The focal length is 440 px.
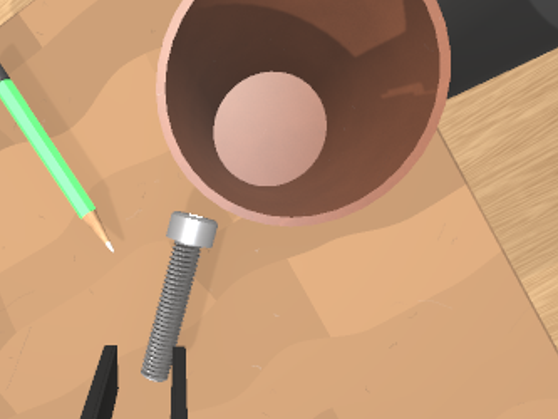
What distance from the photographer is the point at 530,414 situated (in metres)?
0.26

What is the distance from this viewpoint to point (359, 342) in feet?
0.82

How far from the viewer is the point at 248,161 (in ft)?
0.78

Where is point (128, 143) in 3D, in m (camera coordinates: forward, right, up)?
(0.235, -0.083, 0.035)

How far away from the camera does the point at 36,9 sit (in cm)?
22.8

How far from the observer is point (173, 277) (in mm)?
219

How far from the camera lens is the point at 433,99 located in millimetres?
158

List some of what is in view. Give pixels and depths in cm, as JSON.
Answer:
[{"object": "bolt", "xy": [176, 290], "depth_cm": 22.0}, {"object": "cup", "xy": [304, 76], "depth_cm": 23.8}, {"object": "pencil", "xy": [44, 148], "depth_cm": 21.9}]

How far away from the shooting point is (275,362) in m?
0.25

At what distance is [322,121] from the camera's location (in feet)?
0.80
